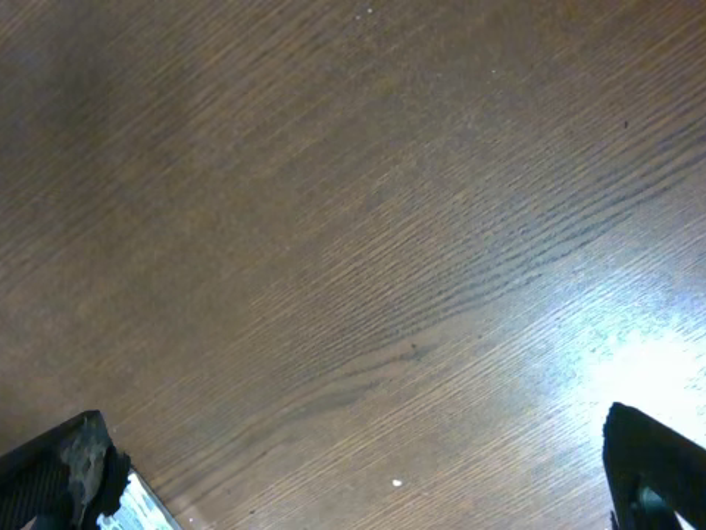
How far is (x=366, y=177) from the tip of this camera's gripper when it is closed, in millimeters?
187

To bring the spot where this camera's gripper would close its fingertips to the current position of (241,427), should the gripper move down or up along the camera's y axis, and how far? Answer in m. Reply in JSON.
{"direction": "down", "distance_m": 0.064}

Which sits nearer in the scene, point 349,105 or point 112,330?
point 349,105

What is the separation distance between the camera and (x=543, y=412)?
28.6cm

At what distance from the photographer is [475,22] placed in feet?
0.81

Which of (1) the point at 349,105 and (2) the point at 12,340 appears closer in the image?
(1) the point at 349,105

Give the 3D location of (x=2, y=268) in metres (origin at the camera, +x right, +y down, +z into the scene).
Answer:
(-0.206, 0.002, 0.271)

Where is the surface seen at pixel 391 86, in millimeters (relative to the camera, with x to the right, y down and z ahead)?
(20, -95, 254)

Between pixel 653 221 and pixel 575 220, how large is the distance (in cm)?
4.3

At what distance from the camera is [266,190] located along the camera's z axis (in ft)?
0.86

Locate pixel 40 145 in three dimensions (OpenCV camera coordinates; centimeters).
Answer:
(-17.5, -6.7, 25.9)

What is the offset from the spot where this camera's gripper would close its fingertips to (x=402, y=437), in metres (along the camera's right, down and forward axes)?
(0.033, 0.070, 0.194)

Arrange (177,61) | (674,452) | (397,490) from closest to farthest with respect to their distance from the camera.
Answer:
(674,452) < (177,61) < (397,490)

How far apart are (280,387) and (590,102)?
0.767ft

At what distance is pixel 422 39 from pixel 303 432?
0.23 m

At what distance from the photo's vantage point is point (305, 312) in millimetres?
275

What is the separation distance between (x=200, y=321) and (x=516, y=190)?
0.635 feet

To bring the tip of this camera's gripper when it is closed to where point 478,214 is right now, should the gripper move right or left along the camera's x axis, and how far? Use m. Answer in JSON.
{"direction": "right", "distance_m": 0.072}

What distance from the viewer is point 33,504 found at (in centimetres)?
6.6

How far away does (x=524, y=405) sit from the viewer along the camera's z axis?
28.5 cm

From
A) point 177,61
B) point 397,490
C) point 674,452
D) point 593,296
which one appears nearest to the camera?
point 674,452

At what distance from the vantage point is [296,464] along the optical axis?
29.2cm

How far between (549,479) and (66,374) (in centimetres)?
30.0

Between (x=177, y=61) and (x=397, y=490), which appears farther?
(x=397, y=490)

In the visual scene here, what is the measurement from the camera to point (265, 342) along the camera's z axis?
27.8 cm

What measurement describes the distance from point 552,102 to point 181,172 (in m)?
0.20

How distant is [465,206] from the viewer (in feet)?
0.87
